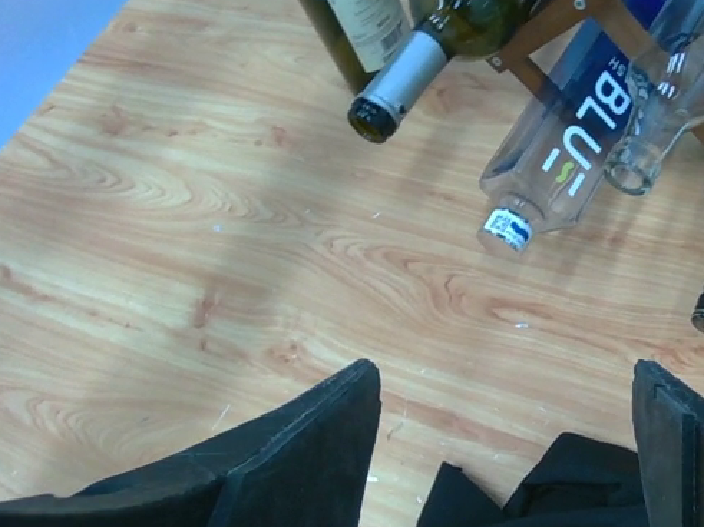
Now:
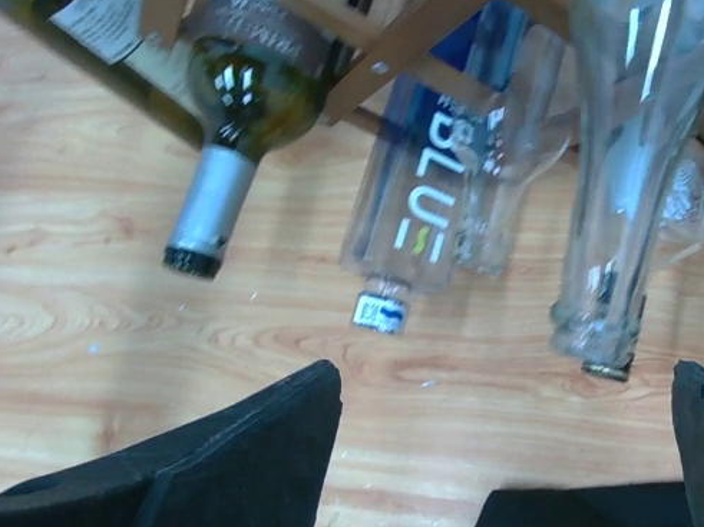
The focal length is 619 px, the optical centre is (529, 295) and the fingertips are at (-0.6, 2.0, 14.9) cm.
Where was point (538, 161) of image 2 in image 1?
[698, 112]
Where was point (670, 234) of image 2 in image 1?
out of view
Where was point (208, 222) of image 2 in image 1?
[398, 87]
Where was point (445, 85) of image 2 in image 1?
[625, 37]
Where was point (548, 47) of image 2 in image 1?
out of view
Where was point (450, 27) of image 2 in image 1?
out of view
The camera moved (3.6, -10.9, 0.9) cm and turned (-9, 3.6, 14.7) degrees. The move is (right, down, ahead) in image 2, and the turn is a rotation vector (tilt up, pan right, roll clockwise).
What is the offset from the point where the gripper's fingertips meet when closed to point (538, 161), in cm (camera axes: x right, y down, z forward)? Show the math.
Same point in image 1: (698, 112)
Lens distortion: small
With the camera's turn undone = (698, 112) rotated by (9, -3.6, -14.7) degrees = (600, -31)
Parallax in y = -31 − 161 = -192 px
Pixels from centre = -31 − 295 = -326 px
Depth = (focal length × move down − pixels from centre × move ahead) / parallax = (619 × (-10.9) − (-326) × 0.9) / (-192) = (-6747.1 − (-293.4)) / (-192) = -6453.7 / (-192) = 33.6 cm
Right of the camera = (x − centre x) × depth / focal length = (538 − 529) × 33.6 / 619 = 0.5 cm
Down from the camera = (y − centre y) × depth / focal length = (161 − 295) × 33.6 / 619 = -7.3 cm
Offset = (right, down, depth) − fingertips = (0.5, -7.3, 33.6) − (-0.6, 2.0, 14.9) = (1.1, -9.3, 18.7) cm
Is that point where the fingertips would close? no
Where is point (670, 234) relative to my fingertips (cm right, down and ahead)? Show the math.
Same point in image 1: out of view, so can't triangulate
Depth by eye ≈ 35.8 cm
Right of the camera = (x − centre x) × depth / focal length = (670 − 529) × 35.8 / 619 = 8.2 cm
Down from the camera = (y − centre y) × depth / focal length = (234 − 295) × 35.8 / 619 = -3.5 cm
Offset = (right, down, depth) − fingertips = (8.2, -3.5, 35.8) − (-0.6, 2.0, 14.9) = (8.8, -5.5, 20.9) cm
Is that point where the fingertips would close? no
